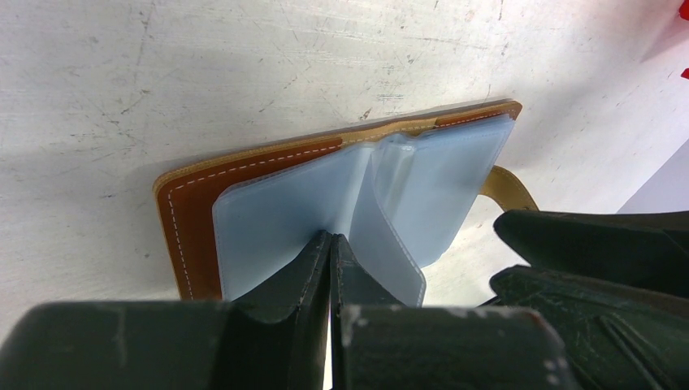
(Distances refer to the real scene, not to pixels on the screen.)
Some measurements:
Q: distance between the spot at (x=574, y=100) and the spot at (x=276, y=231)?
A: 0.193m
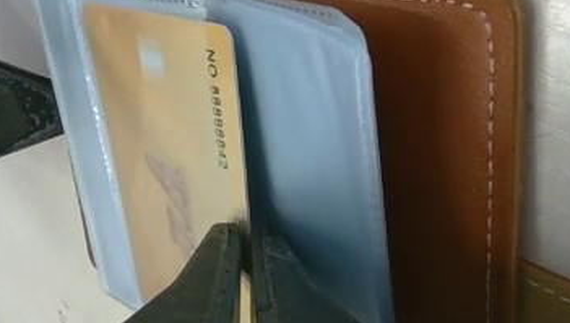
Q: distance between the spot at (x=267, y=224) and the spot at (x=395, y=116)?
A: 0.041m
